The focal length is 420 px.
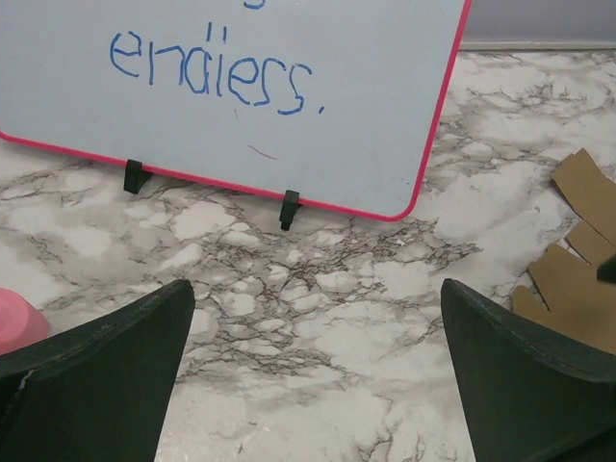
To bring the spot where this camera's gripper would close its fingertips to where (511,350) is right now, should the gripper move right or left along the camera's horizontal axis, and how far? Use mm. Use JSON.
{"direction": "right", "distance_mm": 42}

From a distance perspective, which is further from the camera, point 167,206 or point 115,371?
point 167,206

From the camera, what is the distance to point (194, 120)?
0.40 meters

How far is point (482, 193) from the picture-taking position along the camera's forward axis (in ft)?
1.57

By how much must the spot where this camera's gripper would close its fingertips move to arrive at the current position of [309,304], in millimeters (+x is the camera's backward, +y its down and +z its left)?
(-235, 47, 1)

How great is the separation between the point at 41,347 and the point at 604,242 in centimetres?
54.6

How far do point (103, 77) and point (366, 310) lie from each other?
322 millimetres

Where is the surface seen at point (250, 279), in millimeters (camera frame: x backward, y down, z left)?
(-391, 45, 52)

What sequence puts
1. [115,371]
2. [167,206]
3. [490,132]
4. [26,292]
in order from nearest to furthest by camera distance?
[115,371]
[26,292]
[167,206]
[490,132]

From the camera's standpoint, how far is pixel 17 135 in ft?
1.35

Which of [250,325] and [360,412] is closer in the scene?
[360,412]

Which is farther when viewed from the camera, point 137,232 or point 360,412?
point 137,232

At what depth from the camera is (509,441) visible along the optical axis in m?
0.09

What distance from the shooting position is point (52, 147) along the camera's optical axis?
1.361 ft

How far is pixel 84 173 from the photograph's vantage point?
43.1cm

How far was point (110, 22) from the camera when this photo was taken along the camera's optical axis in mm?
377

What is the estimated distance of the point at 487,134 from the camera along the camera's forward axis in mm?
532

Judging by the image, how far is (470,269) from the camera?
422 millimetres

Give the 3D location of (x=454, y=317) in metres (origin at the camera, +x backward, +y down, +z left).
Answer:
(-0.131, 0.028, -0.047)

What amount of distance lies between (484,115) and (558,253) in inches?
8.49

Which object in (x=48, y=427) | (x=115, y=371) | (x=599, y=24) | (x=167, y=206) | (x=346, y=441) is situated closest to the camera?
(x=48, y=427)

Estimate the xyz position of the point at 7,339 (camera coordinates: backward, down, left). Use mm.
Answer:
(-230, 58, 159)

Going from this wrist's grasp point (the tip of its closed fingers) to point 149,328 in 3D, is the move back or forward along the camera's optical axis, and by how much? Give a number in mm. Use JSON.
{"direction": "back", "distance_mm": 33}

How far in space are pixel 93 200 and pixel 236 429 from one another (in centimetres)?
25.5

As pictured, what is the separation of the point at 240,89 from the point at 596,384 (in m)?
0.37

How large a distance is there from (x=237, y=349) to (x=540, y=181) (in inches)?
16.16

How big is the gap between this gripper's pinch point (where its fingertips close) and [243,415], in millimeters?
227
